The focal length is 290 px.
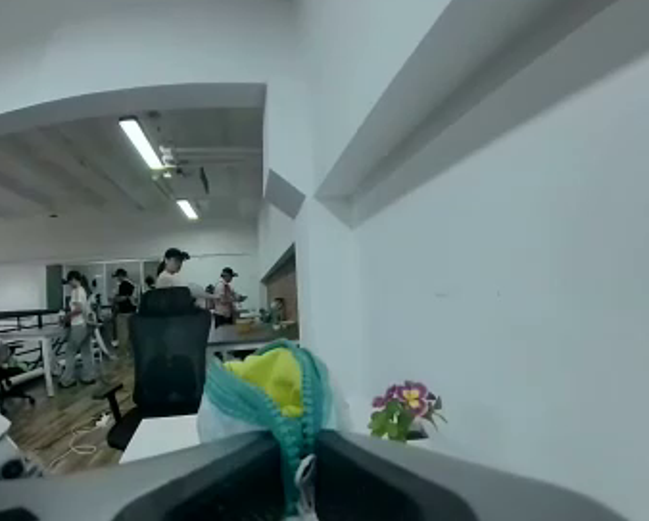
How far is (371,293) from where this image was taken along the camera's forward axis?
107.9cm

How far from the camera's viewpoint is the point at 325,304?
1194 millimetres

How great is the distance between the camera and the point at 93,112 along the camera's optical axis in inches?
50.87

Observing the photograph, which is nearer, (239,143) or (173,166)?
(173,166)

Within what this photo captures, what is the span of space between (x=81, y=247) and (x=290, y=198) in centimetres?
524.6

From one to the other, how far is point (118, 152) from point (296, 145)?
4.090 metres

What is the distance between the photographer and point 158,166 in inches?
135.63

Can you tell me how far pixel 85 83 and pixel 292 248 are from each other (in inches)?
69.92

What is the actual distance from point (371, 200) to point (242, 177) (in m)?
4.301

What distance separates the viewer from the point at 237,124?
3.435m

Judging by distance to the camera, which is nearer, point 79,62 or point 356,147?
point 356,147

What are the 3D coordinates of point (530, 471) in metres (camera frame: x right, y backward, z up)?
(0.372, -0.378, -0.359)

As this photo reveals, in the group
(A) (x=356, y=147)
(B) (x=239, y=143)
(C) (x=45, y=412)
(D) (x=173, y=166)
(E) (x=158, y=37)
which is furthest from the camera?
(B) (x=239, y=143)

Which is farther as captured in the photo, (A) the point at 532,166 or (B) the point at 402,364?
(B) the point at 402,364

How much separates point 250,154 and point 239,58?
2.177m

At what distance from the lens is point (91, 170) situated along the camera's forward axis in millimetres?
3911

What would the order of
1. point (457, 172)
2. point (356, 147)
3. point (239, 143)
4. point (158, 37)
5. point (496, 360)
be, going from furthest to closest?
point (239, 143)
point (158, 37)
point (356, 147)
point (457, 172)
point (496, 360)

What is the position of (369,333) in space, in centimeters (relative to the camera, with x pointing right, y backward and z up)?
(17.8, -110.3, -28.2)

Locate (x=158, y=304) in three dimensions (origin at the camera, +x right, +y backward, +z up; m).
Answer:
(-1.002, -1.576, -0.257)

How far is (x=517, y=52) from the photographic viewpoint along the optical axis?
0.416 meters

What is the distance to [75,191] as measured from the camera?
4383mm

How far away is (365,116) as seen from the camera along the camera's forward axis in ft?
2.234

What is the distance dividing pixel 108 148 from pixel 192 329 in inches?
149.48
